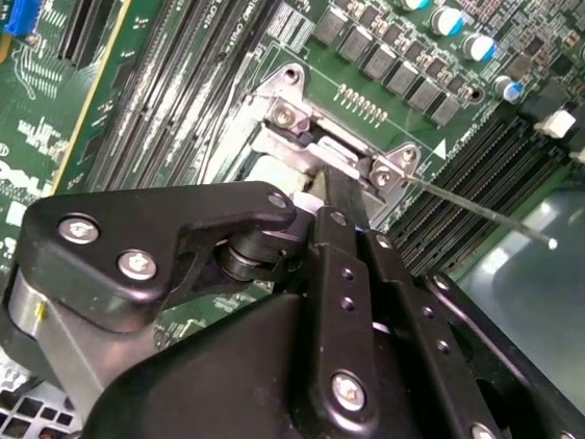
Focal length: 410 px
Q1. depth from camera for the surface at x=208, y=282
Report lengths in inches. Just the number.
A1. 4.3

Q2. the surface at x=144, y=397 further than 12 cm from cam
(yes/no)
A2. no

